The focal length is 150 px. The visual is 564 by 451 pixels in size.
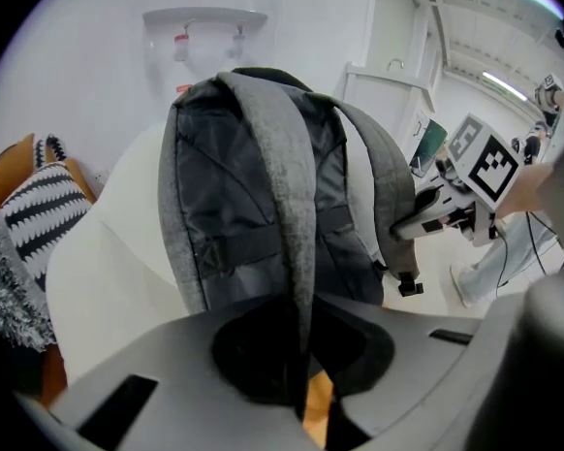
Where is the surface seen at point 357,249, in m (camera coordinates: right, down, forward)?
(0.141, 0.047, 0.254)

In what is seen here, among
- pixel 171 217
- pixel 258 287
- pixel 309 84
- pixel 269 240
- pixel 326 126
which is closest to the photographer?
pixel 171 217

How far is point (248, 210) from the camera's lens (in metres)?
0.174

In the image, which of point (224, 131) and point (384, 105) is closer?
point (224, 131)

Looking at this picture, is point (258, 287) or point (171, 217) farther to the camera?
point (258, 287)

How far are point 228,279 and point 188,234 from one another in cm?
6.5

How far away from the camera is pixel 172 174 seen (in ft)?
0.409

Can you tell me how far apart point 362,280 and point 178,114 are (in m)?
0.350

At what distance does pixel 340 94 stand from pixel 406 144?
535 mm

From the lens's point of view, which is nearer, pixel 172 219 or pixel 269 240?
pixel 172 219

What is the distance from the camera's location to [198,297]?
135 millimetres

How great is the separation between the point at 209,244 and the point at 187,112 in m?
0.148

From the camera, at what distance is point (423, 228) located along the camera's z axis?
14.2 centimetres

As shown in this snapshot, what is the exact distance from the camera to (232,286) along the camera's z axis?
5.96 inches

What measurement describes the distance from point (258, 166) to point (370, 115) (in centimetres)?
93.5

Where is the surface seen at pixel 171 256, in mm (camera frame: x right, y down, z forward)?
(-119, 34, 136)

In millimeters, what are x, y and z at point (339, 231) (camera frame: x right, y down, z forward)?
(105, 11, 254)

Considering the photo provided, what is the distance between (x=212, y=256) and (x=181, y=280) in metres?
0.043

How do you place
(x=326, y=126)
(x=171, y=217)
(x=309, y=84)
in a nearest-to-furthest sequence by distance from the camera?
(x=171, y=217) → (x=326, y=126) → (x=309, y=84)

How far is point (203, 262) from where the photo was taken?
0.145 metres

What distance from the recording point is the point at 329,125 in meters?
0.217

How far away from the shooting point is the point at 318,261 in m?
0.215

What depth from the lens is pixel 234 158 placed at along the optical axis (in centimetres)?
16.1
